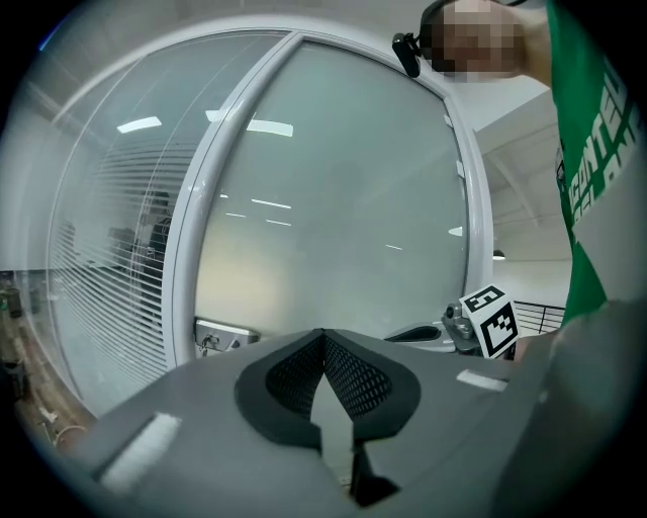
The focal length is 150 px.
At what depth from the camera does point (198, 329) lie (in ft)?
0.972

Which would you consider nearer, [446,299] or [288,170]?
[288,170]

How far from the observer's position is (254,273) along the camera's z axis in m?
0.346

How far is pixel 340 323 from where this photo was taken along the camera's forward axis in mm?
389

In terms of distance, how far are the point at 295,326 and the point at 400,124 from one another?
2.528 feet

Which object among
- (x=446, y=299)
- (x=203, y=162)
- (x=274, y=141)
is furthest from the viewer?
(x=446, y=299)

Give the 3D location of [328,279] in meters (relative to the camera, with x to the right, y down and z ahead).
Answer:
(0.013, 0.060, 0.382)

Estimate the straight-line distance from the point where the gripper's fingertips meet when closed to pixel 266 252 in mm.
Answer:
288

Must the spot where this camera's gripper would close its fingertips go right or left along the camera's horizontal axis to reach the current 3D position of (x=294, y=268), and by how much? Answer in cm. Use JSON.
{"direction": "left", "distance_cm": 7.7}

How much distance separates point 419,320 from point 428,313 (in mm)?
44

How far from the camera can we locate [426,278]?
438mm

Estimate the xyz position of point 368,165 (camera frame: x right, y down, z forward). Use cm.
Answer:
(13.4, -26.8, 40.3)

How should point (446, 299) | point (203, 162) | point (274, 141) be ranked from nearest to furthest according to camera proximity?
1. point (203, 162)
2. point (274, 141)
3. point (446, 299)

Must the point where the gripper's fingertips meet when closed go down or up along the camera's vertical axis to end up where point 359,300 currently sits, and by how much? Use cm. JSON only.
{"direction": "down", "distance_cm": 6.9}

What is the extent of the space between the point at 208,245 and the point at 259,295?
0.175 meters

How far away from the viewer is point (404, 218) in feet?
1.390

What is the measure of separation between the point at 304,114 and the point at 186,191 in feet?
1.304

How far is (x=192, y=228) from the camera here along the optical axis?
27.5 centimetres

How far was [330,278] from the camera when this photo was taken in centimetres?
38.3

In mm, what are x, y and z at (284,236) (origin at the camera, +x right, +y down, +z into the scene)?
(-93, -48, 361)

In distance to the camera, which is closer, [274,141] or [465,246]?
[274,141]

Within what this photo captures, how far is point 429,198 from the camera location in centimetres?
44.5

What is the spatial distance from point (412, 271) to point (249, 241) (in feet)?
1.535

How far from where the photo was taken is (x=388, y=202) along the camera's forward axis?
0.414 meters

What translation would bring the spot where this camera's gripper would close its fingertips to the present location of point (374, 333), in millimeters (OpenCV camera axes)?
(143, 174, 297)

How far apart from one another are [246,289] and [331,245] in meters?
0.236
